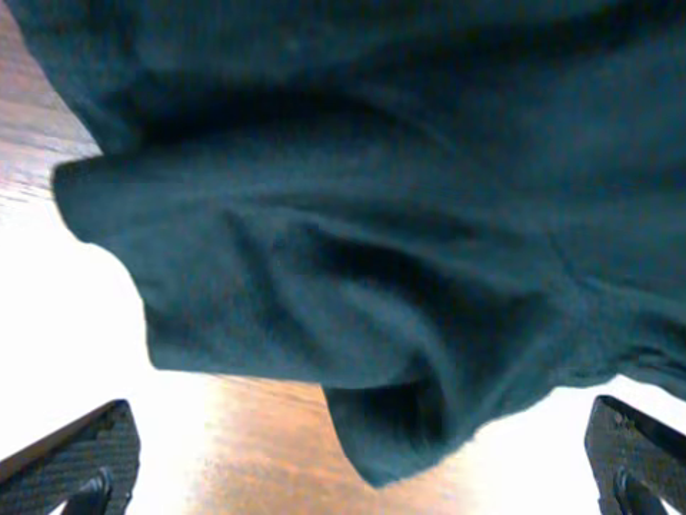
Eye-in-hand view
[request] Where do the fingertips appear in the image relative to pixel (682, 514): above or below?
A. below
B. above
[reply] B
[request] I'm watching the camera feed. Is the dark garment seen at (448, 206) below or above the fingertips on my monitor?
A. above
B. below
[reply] A
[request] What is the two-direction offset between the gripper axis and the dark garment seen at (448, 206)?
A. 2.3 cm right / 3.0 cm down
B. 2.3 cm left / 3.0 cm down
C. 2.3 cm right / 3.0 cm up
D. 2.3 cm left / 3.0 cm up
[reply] C
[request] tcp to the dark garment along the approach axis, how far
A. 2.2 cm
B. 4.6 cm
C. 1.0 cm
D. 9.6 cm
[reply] B
